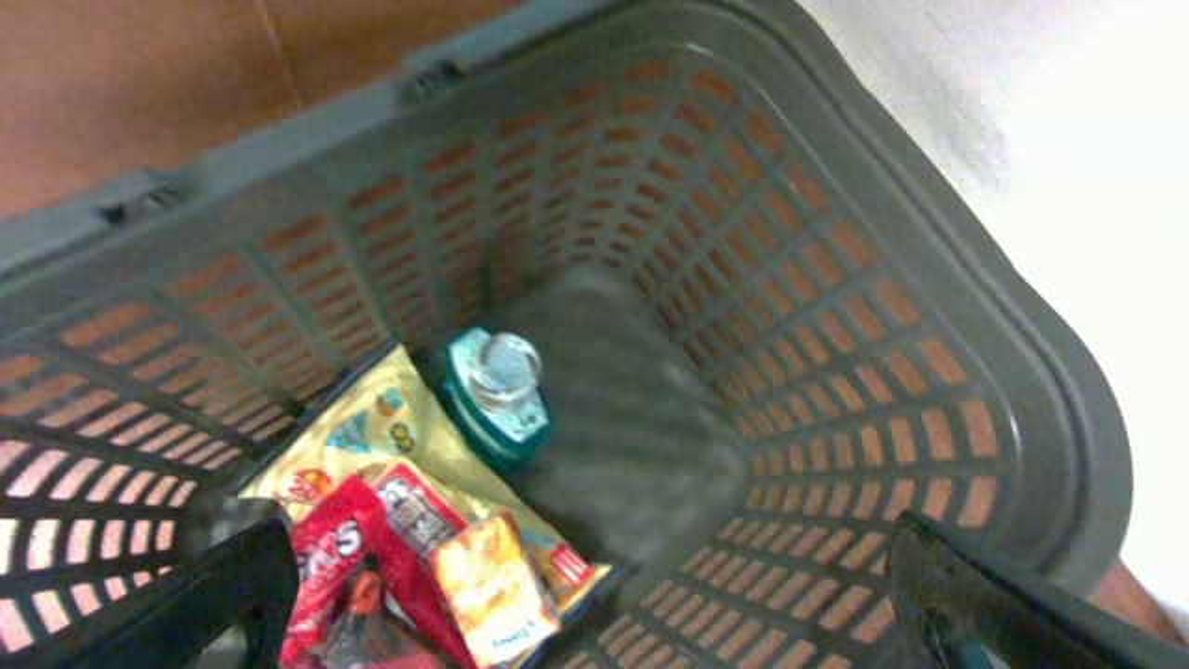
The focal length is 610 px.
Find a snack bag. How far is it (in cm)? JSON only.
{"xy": [506, 614], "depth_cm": 34.4}
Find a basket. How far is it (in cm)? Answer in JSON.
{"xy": [634, 160], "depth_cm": 36.0}
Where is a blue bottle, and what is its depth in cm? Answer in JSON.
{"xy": [496, 407], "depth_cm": 30.1}
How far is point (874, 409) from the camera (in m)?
0.333
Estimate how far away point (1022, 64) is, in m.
0.424
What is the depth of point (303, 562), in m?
0.337
